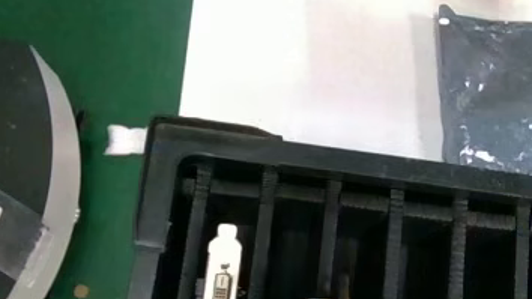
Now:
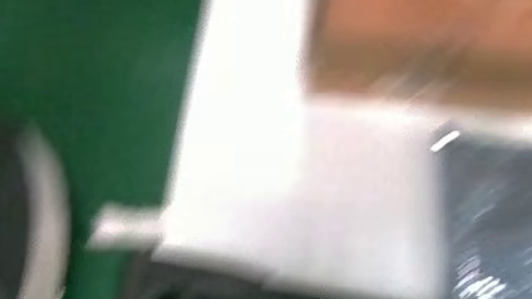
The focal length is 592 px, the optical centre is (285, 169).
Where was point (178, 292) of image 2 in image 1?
[198, 157]
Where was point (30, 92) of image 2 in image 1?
[29, 15]
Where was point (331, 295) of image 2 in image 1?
[337, 154]
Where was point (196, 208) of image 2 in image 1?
[206, 99]
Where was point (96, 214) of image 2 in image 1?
[104, 136]
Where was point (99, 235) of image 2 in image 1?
[110, 152]
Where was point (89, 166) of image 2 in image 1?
[94, 86]
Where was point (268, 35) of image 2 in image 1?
out of view
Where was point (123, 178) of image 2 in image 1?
[129, 96]
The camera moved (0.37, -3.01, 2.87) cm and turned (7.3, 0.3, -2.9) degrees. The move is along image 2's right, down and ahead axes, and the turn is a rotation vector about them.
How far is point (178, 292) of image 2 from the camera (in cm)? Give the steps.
Match in image 1: (198, 157)
Lens distortion: small
With the camera's turn undone = (198, 157) rotated by (-7.3, -0.3, 2.9) degrees = (193, 228)
Shift in y = 228 - 292 = -64 px
Pixels from centre = 228 - 169 = 59 px
Depth = (focal length × move down - pixels from centre × move ahead) / shift = (592 × (-3.01) - 59 × 2.87) / (-64) = (-1781.92 - 169.33) / (-64) = -1951.25 / (-64) = 30.5 cm
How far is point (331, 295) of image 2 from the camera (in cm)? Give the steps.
Match in image 1: (337, 154)
Lens distortion: small
With the camera's turn undone = (337, 154) rotated by (-7.3, -0.3, 2.9) degrees = (333, 232)
Shift in y = 232 - 295 = -63 px
Pixels from centre = 232 - 169 = 63 px
Depth = (focal length × move down - pixels from centre × move ahead) / shift = (592 × (-3.01) - 63 × 2.87) / (-63) = (-1781.92 - 180.81) / (-63) = -1962.73 / (-63) = 31.2 cm
